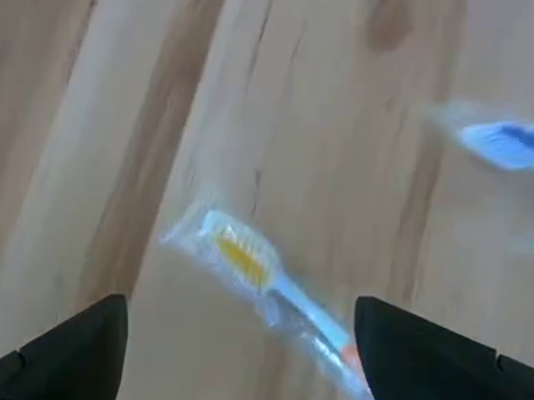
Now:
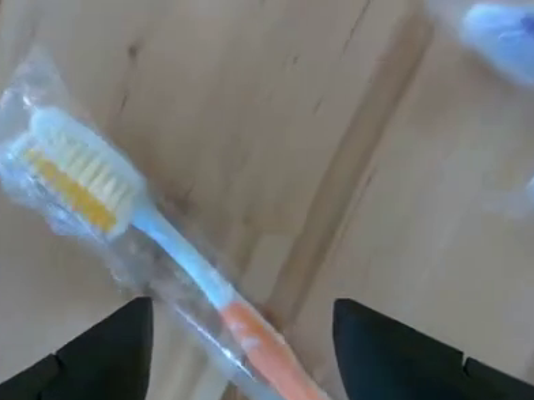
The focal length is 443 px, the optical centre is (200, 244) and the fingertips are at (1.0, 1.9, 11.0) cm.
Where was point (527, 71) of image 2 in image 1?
[511, 160]
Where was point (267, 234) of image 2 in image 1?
[363, 288]
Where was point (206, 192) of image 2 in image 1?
[317, 260]
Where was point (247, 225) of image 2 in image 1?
[349, 284]
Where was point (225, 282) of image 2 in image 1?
[339, 326]
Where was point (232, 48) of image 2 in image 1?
[318, 169]
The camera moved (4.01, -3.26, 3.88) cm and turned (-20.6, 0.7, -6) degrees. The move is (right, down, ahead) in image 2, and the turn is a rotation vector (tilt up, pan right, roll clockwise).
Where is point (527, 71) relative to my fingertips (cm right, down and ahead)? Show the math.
Same point in image 1: (511, 160)
Lens distortion: small
With the camera's turn undone = (511, 160) rotated by (20.6, -0.7, 6) degrees = (560, 16)
Shift in y = 16 - 71 = -55 px
Pixels from centre = 16 - 244 = -228 px
Depth = (focal length * move down - pixels from centre * move ahead) / shift = (443 * (-3.26) - (-228) * 3.88) / (-55) = (-1444.18 - (-884.64)) / (-55) = -559.54 / (-55) = 10.2 cm
Right of the camera: about 7.7 cm
Down from the camera: about -4.0 cm
From the fingertips = (right, down, depth) - fingertips = (7.7, -4.0, 10.2) - (1.0, 1.9, 11.0) = (6.7, -5.9, -0.8) cm
Between the fingers? no
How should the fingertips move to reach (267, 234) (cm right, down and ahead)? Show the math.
Same point in image 1: (363, 288)
Lens distortion: small
With the camera's turn undone = (363, 288) rotated by (20.6, -0.7, 6) degrees = (363, 144)
Shift in x = 363 - 267 = 96 px
Pixels from centre = 363 - 200 = 163 px
Depth = (focal length * move right - pixels from centre * move ahead) / shift = (443 * 4.01 - 163 * 3.88) / 96 = (1776.43 - 632.44) / 96 = 1143.99 / 96 = 11.9 cm
Right of the camera = (x - centre x) * depth / focal length = (267 - 200) * 11.9 / 443 = 1.8 cm
Down from the camera = (y - centre y) * depth / focal length = (234 - 244) * 11.9 / 443 = -0.3 cm
From the fingertips = (right, down, depth) - fingertips = (1.8, -0.3, 11.9) - (1.0, 1.9, 11.0) = (0.8, -2.2, 0.9) cm
Between the fingers? no
